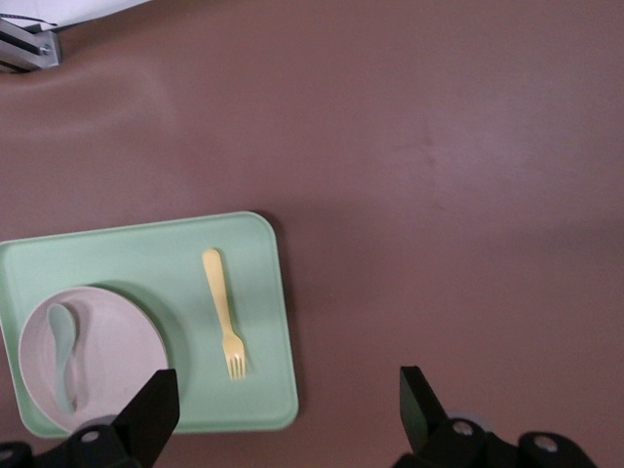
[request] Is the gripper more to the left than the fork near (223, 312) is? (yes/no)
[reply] no
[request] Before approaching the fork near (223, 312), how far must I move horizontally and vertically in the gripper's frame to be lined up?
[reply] left 9.5 centimeters, then down 6.6 centimeters
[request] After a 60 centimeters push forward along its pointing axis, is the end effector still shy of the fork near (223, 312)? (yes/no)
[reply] no
